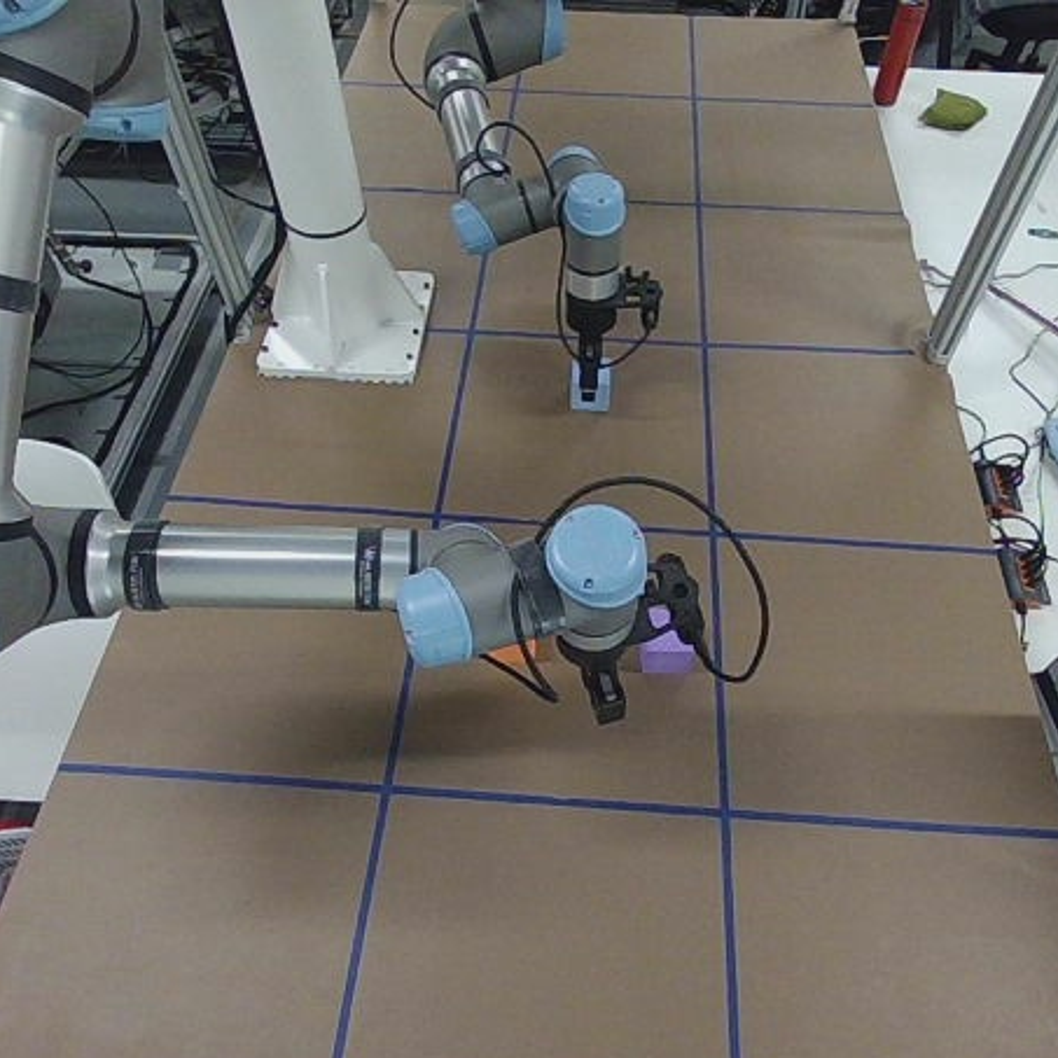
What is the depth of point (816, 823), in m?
1.00
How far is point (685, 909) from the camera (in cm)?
94.6
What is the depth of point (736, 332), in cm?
147.3
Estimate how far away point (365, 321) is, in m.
1.42
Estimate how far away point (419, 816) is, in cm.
100.2
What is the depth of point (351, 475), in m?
1.29
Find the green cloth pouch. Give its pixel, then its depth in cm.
(949, 110), 204.1 cm
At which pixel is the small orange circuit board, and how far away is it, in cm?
(1000, 484), 137.7 cm
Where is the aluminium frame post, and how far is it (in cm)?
(1028, 181), 115.1 cm
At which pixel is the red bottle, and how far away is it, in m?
(902, 43), 1.983 m
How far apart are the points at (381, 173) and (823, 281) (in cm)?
89.8
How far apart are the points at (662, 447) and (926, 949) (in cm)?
74.6
